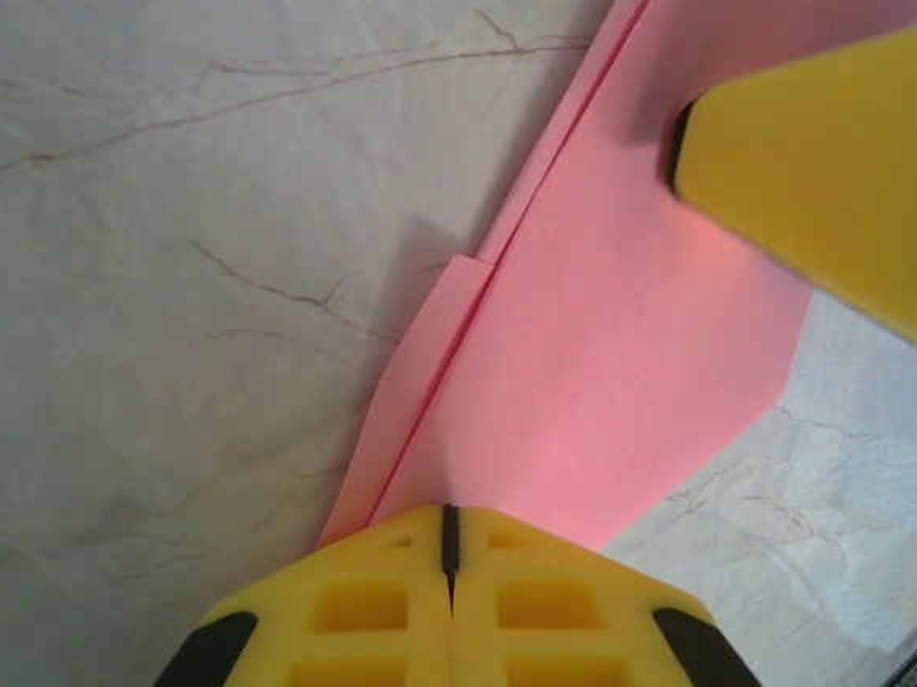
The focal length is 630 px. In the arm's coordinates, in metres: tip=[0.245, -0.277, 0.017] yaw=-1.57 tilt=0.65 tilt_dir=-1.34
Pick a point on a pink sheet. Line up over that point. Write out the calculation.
Pink sheet: pixel (627, 342)
Where the gripper would land: (440, 533)
Offset right in the picture ≈ 0.037 m
Offset up in the picture ≈ 0.023 m
Picture right, in the arm's axes = (cos(yaw), sin(yaw)) = (cos(-1.57), sin(-1.57)) = (0.001, -1.000)
Picture up, in the arm's axes = (-sin(yaw), cos(yaw)) = (1.000, 0.001)
Move = offset right × picture right + offset up × picture up = 0.037 × (0.001, -1.000) + 0.023 × (1.000, 0.001) = (0.023, -0.037) m
Target = tip + move = (0.245, -0.277) + (0.023, -0.037) = (0.268, -0.314) m
Distance to move = √(0.023² + (-0.037)²) = 0.044 m
Lined up to begin with (within 0.02 m)? 0.044 ≥ 0.02, so no
